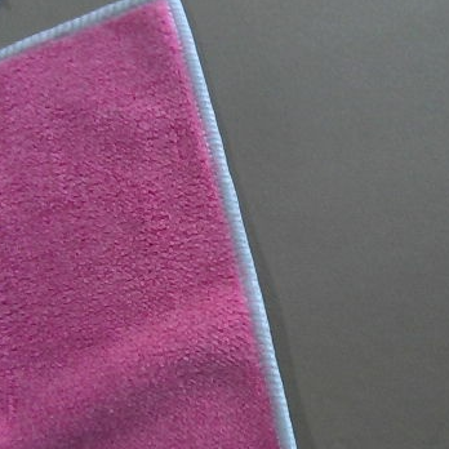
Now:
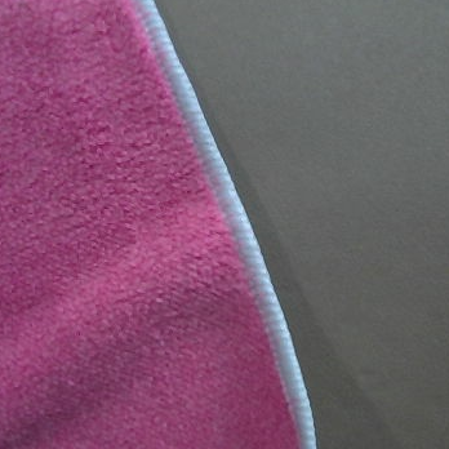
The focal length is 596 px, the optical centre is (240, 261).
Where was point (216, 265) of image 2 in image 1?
[233, 338]
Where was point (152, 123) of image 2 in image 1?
[201, 218]
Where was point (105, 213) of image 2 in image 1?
[155, 282]
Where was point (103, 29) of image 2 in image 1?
[174, 139]
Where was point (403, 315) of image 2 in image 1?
[376, 400]
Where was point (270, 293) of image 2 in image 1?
[274, 366]
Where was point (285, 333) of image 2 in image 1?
[283, 399]
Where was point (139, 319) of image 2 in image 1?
[169, 370]
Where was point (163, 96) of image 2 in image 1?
[212, 198]
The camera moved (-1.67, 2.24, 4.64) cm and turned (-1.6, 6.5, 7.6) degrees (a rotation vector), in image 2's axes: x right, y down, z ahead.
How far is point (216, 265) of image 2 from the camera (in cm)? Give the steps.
In image 1: (233, 338)
Lens distortion: small
Corrected for the turn = (233, 338) rotated by (1.6, -6.5, -7.6) degrees = (175, 326)
Parallax in y = 326 - 265 = 61 px
Pixels from centre = 326 - 261 = 65 px
Depth = (focal length * move down - pixels from centre * move ahead) / parallax = (596 * 2.24 - 65 * 4.64) / 61 = (1335.04 - 301.6) / 61 = 1033.44 / 61 = 16.9 cm
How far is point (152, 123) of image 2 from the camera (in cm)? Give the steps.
In image 1: (201, 218)
Lens distortion: small
Corrected for the turn = (201, 218) rotated by (1.6, -6.5, -7.6) degrees = (126, 211)
Parallax in y = 211 - 123 = 88 px
Pixels from centre = 211 - 261 = -50 px
Depth = (focal length * move down - pixels from centre * move ahead) / parallax = (596 * 2.24 - (-50) * 4.64) / 88 = (1335.04 - (-232)) / 88 = 1567.04 / 88 = 17.8 cm
